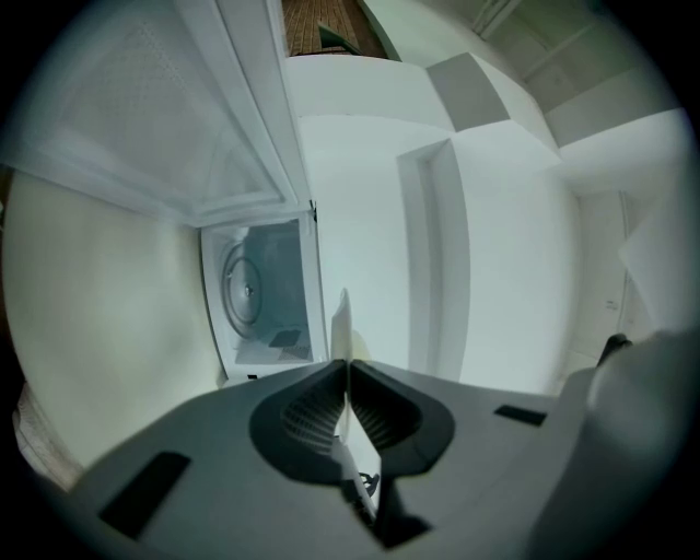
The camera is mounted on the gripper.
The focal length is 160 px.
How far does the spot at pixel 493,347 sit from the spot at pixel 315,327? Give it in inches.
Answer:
27
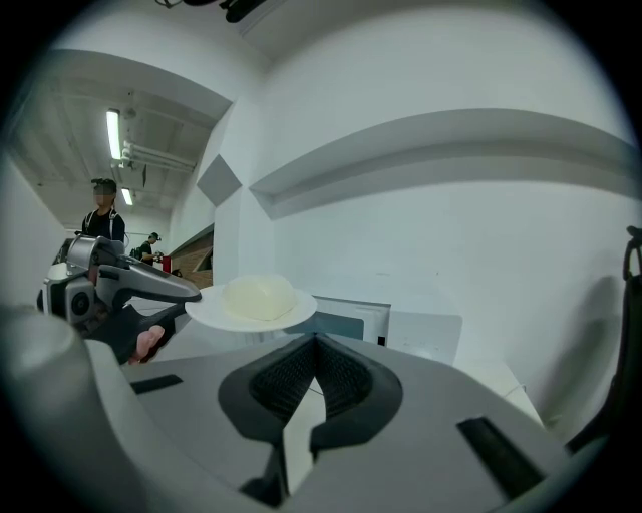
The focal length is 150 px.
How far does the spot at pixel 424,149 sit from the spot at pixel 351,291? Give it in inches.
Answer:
22
